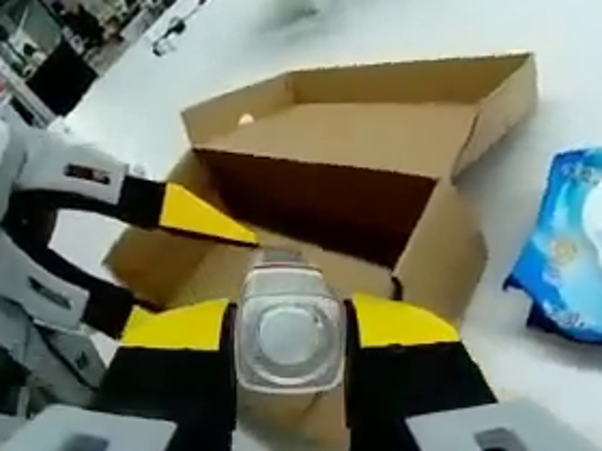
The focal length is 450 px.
<question>How far off is the point at (59, 132) from whoever took this picture? Use inches.</question>
<answer>44.8 inches</answer>
<question>Guess how far the point at (525, 207) is from the lens. Use inches.</question>
<answer>11.5 inches</answer>
<question>Looking at this photo, what's the depth of the point at (149, 394)? Use inches.</question>
<answer>3.0 inches</answer>
<question>How far is the point at (153, 258) from where the picture was taken? Use inches.</question>
<answer>17.2 inches</answer>
<question>Compute the depth of the point at (435, 84) in camera coordinates. Use inches.</question>
<answer>15.0 inches</answer>
